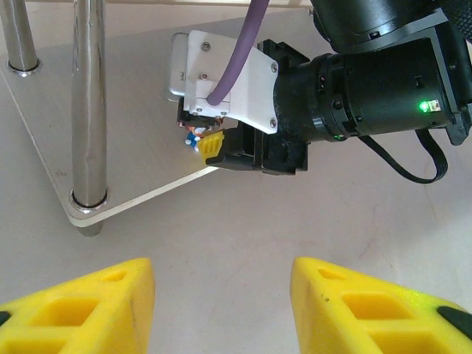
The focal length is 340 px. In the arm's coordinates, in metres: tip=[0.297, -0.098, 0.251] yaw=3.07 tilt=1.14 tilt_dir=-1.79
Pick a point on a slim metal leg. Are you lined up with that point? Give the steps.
Slim metal leg: pixel (88, 79)
Where the gripper would land if lowered vertically: below the picture
Gap right in the picture ≈ -0.058 m
Gap up in the picture ≈ 0.099 m
Picture right, in the arm's axes = (cos(yaw), sin(yaw)) = (cos(3.07), sin(3.07)) = (-0.997, 0.072)
Picture up, in the arm's axes = (-sin(yaw), cos(yaw)) = (-0.072, -0.997)
Move = gap right × picture right + gap up × picture up = -0.058 × (-0.997, 0.072) + 0.099 × (-0.072, -0.997) = (0.051, -0.103) m
Target = tip + move = (0.297, -0.098) + (0.051, -0.103) = (0.348, -0.201) m
Distance to move = √(0.051² + (-0.103)²) = 0.115 m
Lined up (within 0.02 m)? 0.115 ≥ 0.02, so no
